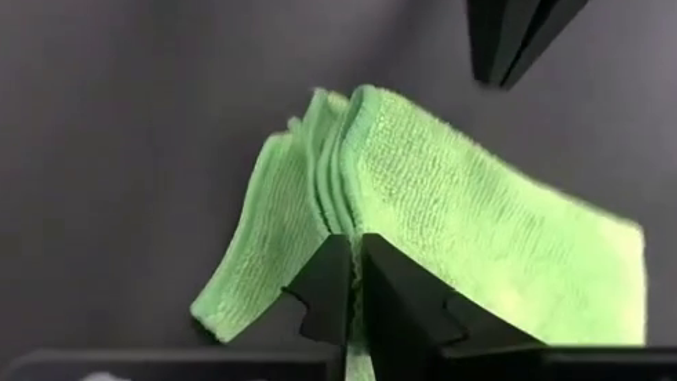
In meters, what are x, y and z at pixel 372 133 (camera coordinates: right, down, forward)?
(0.012, -0.021, 0.163)

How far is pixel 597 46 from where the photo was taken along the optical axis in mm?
271

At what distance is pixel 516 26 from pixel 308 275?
120 mm

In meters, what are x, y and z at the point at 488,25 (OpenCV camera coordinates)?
(0.052, -0.058, 0.157)

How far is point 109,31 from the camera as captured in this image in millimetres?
186

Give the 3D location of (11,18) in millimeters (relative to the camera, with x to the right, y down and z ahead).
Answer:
(-137, -72, 175)

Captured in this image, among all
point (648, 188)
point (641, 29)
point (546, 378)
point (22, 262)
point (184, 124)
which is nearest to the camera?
point (546, 378)

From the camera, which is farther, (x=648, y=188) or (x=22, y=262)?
(x=648, y=188)

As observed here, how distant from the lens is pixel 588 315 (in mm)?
187

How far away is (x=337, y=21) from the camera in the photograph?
0.731ft

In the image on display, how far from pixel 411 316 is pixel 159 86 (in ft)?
0.517

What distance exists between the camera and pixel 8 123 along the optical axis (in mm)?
161

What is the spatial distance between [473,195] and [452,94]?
6.7 centimetres

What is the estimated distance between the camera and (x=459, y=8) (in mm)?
250

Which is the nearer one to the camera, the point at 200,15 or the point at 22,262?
the point at 22,262

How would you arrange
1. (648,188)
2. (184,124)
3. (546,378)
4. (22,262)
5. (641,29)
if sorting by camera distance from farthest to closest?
(641,29)
(648,188)
(184,124)
(22,262)
(546,378)

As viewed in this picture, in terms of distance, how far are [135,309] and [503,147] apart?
17.8 cm

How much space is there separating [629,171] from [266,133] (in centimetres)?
18.8

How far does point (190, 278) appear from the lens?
0.161 m

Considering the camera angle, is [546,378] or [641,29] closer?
[546,378]

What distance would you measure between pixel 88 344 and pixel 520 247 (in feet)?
0.536

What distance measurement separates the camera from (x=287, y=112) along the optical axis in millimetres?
196

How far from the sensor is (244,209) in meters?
0.161
